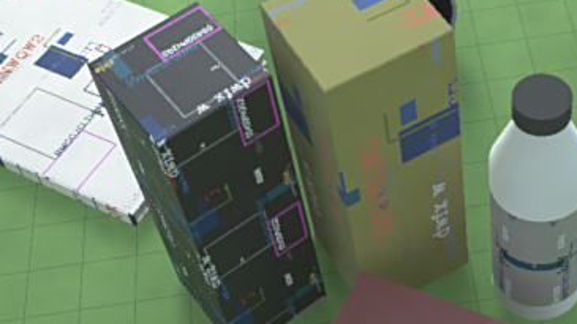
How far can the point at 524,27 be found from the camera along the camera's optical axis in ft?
2.685

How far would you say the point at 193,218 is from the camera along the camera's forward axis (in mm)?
583

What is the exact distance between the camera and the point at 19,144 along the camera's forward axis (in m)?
0.806

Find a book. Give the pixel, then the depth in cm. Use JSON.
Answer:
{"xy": [32, 86], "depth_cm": 83.9}

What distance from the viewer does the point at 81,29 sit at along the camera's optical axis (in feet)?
2.847

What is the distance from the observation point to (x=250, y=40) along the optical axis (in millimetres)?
852

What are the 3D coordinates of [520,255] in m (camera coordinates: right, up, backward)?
(0.127, -0.051, -0.624)

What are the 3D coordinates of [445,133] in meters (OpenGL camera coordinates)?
(0.082, 0.015, -0.599)

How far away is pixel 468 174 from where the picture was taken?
746 millimetres

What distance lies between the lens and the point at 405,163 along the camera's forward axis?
1.973ft

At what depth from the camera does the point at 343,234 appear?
64.6cm
